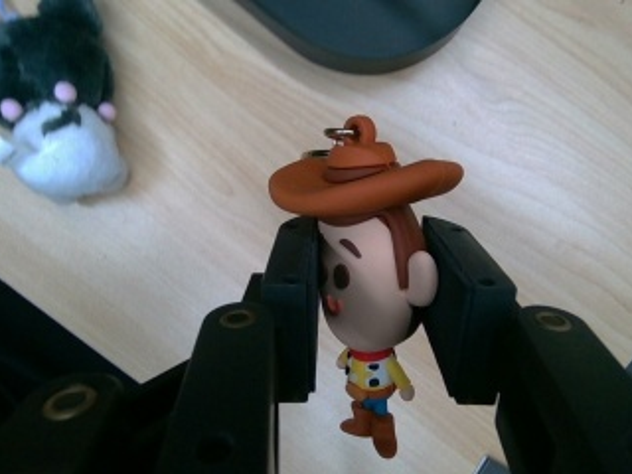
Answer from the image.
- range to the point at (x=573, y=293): 27.4cm
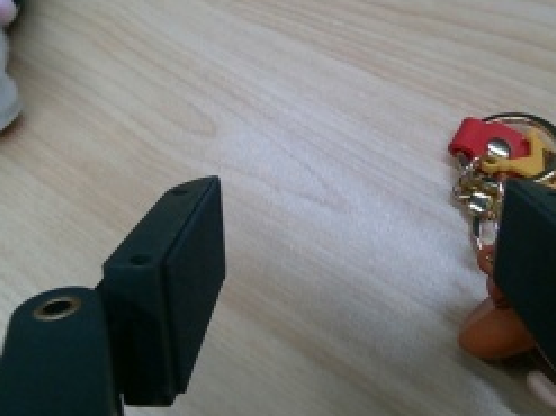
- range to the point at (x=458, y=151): 14.4cm
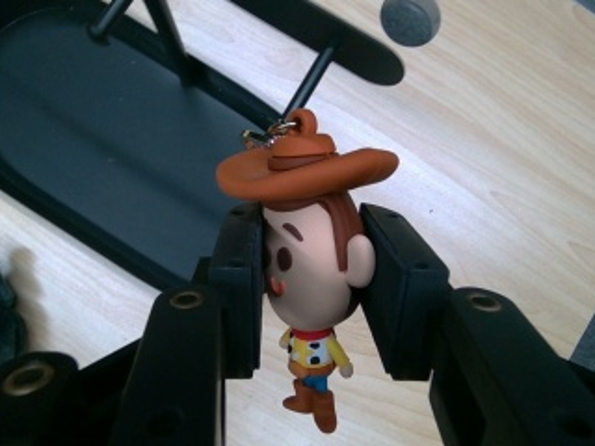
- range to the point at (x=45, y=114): 30.2cm
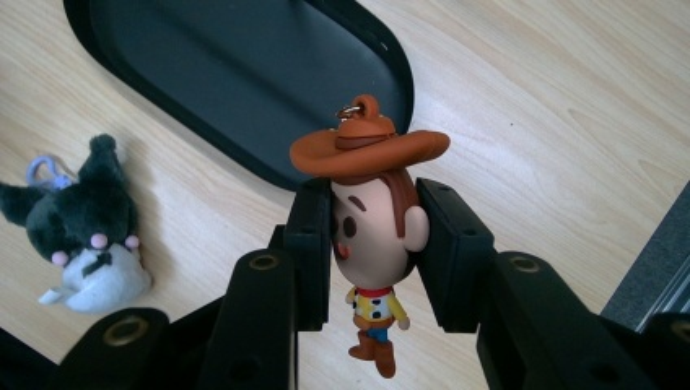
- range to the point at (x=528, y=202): 30.2cm
